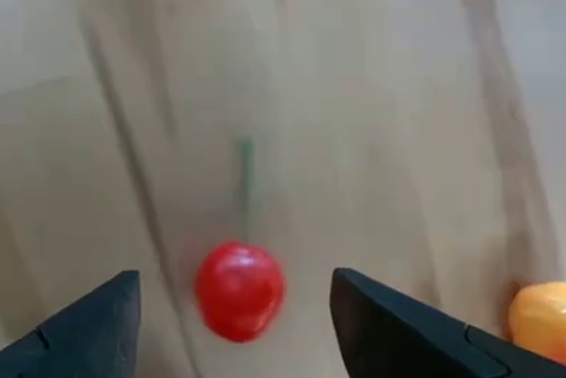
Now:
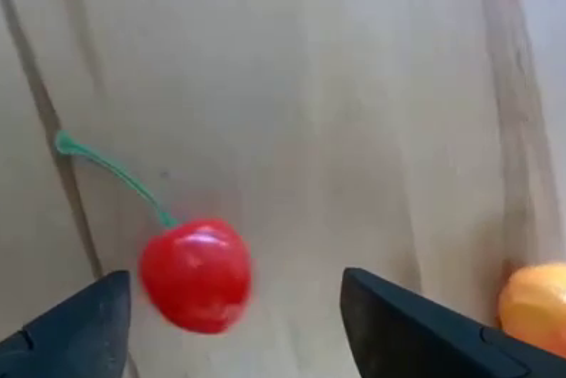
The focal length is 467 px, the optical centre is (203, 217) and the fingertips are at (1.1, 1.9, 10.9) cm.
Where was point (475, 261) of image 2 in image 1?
[485, 281]
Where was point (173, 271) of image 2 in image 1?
[214, 287]
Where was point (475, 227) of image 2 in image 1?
[483, 252]
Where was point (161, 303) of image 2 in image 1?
[206, 315]
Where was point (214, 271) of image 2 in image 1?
[249, 289]
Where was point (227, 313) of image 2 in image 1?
[260, 325]
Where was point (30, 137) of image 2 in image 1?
[118, 181]
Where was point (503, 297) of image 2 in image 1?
[512, 311]
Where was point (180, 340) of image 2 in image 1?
[225, 347]
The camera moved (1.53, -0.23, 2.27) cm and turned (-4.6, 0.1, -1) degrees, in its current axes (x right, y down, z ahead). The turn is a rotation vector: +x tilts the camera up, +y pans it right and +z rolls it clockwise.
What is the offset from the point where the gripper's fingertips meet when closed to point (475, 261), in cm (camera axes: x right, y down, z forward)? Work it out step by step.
In image 1: (485, 281)
Lens distortion: small
Without the rotation = (485, 281) rotated by (4.6, -0.1, 1) degrees = (481, 248)
Disparity in y = 248 - 261 = -13 px
Pixels from centre = 248 - 217 = 31 px
Depth = (focal length × move down - pixels from centre × move ahead) / disparity = (467 × (-0.23) - 31 × 2.27) / (-13) = (-107.41 - 70.37) / (-13) = -177.78 / (-13) = 13.7 cm
Right of the camera = (x - centre x) × depth / focal length = (475 - 203) × 13.7 / 467 = 8.0 cm
Down from the camera = (y - centre y) × depth / focal length = (261 - 217) × 13.7 / 467 = 1.3 cm
From the fingertips = (right, down, depth) - fingertips = (8.0, 1.3, 13.7) - (1.1, 1.9, 10.9) = (6.9, -0.6, 2.8) cm
Between the fingers? no
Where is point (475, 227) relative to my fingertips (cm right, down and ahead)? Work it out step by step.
In image 1: (483, 252)
Lens distortion: small
Without the rotation = (483, 252) rotated by (4.6, -0.1, 1) degrees = (481, 219)
Disparity in y = 219 - 227 = -8 px, too small to triangulate
Depth by eye ≈ 14.0 cm
Right of the camera = (x - centre x) × depth / focal length = (475 - 203) × 14.0 / 467 = 8.2 cm
Down from the camera = (y - centre y) × depth / focal length = (227 - 217) × 14.0 / 467 = 0.3 cm
From the fingertips = (right, down, depth) - fingertips = (8.2, 0.3, 14.0) - (1.1, 1.9, 10.9) = (7.1, -1.6, 3.1) cm
Between the fingers? no
